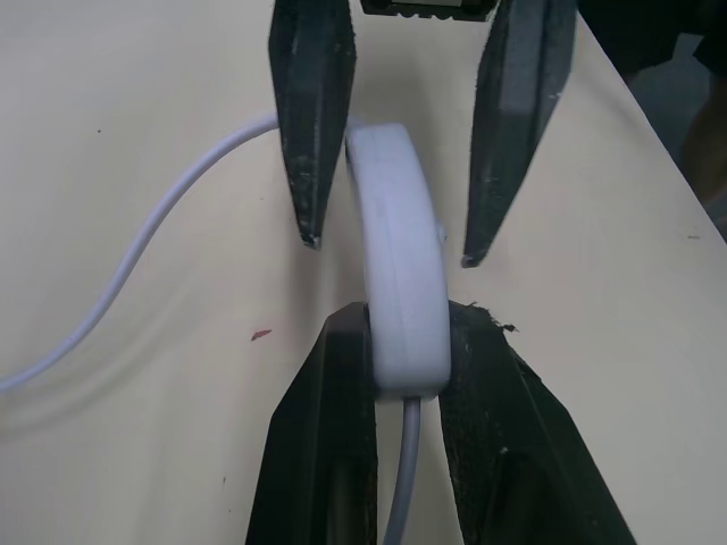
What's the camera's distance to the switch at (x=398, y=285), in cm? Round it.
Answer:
The depth is 7 centimetres.
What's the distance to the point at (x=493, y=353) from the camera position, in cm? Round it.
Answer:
It's about 7 centimetres away.
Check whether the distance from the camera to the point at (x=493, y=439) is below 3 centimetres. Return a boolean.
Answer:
False
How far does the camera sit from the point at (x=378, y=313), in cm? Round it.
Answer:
I'd say 7 centimetres.
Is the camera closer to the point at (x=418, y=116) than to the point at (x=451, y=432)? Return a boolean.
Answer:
False
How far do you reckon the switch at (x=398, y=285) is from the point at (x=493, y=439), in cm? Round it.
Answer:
Roughly 3 centimetres in a straight line.
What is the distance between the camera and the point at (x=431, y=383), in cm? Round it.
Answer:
7 centimetres from the camera.
